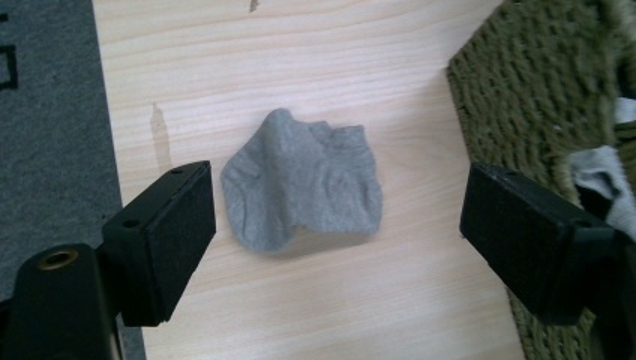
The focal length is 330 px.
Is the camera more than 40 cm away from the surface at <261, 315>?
No.

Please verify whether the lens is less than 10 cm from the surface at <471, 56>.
No.

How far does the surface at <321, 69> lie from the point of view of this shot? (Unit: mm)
Seen from the camera, the surface at <321, 69> lies at a depth of 237 mm.

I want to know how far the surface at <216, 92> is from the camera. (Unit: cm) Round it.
In this image, the depth of the surface at <216, 92> is roughly 23 cm.

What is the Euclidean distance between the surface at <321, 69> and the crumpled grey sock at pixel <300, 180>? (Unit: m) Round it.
distance from the surface at <321, 69> to the crumpled grey sock at pixel <300, 180> is roughly 0.08 m

